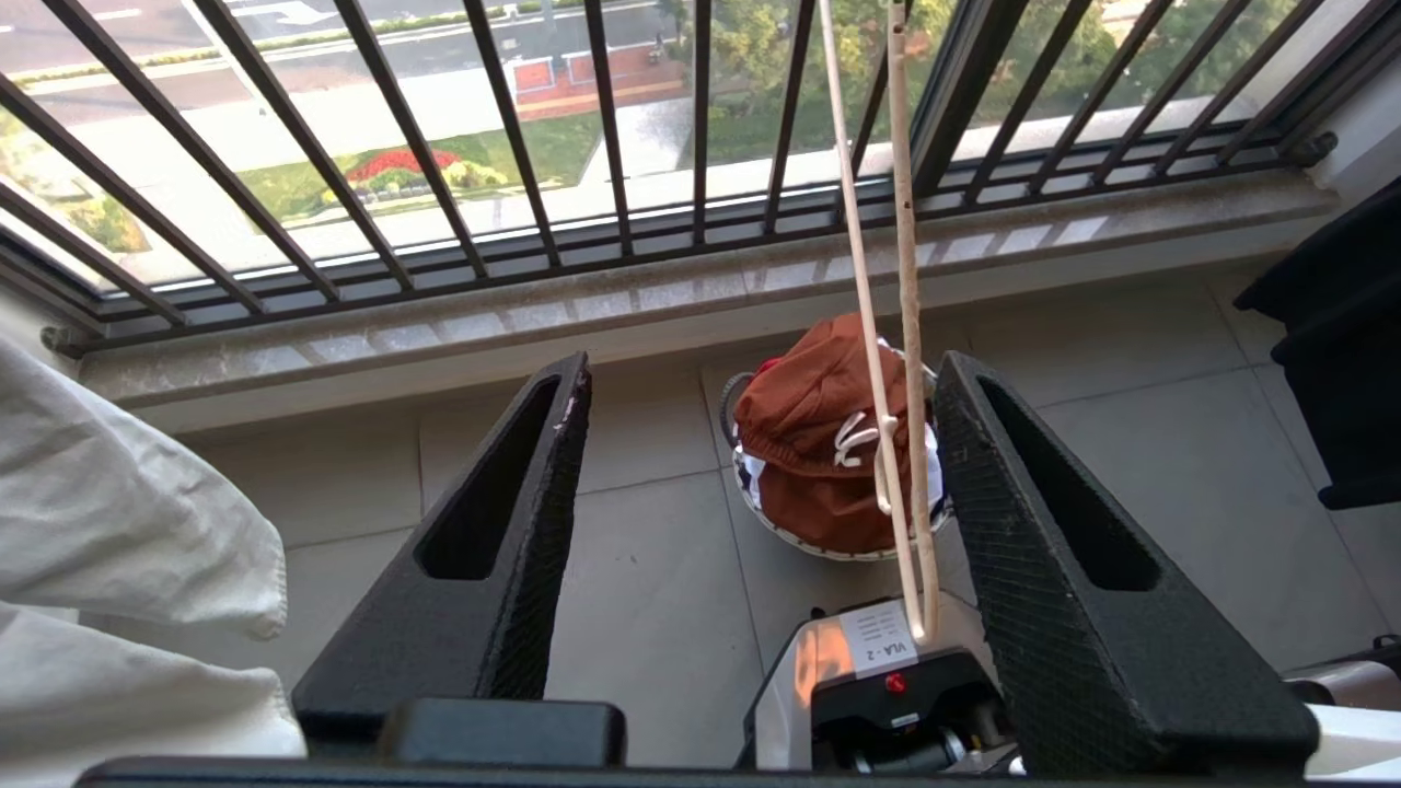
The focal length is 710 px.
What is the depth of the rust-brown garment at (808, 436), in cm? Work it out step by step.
True span ≈ 29.8 cm
Endpoints: (794, 347), (826, 548)
Span in the image = √((826 - 794)² + (548 - 347)²) = 204 px
Distance = focal length × true span / span in the image = 710 × 29.8 / 204 = 103.7 cm
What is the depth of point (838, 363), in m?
1.038
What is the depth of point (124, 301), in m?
1.206
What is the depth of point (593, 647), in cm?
136.5
